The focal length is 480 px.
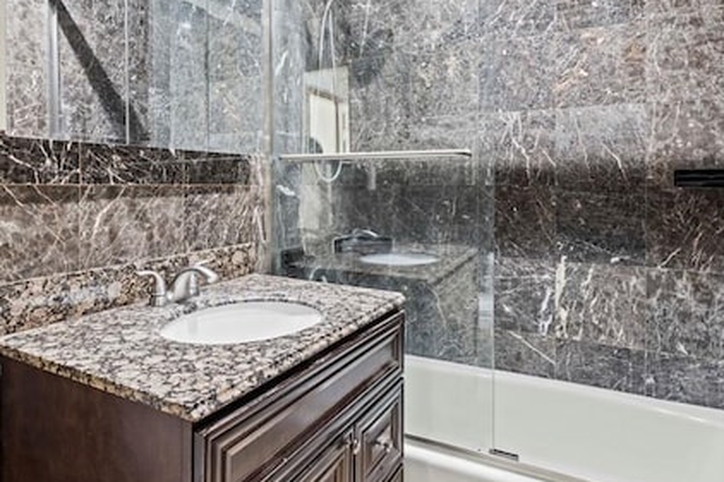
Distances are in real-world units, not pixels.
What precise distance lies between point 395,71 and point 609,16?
3.05ft

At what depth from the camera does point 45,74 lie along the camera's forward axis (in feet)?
3.20

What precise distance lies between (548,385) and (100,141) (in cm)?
199

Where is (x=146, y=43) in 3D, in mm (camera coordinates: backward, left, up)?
(-1191, 567, 520)

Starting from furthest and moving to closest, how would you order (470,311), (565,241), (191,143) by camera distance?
(565,241) → (470,311) → (191,143)

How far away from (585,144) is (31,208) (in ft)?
6.58

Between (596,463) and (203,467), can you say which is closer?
(203,467)

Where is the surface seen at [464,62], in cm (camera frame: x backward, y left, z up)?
(-185, -40, 71)

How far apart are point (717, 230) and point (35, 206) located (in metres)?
2.27

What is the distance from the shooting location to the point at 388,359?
1.30 m

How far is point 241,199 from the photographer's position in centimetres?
165

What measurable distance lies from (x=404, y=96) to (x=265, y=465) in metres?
1.51

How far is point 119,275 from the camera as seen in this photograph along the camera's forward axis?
119 cm

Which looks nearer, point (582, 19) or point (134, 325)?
point (134, 325)

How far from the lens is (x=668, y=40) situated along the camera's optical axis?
6.21ft

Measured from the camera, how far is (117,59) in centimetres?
112

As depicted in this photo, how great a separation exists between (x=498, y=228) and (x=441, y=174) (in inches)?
24.6

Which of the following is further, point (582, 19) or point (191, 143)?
point (582, 19)

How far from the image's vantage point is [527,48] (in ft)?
6.87

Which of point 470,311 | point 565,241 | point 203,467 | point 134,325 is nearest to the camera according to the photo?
point 203,467

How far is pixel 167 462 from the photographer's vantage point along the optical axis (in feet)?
2.43

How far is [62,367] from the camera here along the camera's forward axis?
83 cm

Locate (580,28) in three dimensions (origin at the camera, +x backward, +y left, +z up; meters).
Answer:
(-2.01, -0.93, 0.92)
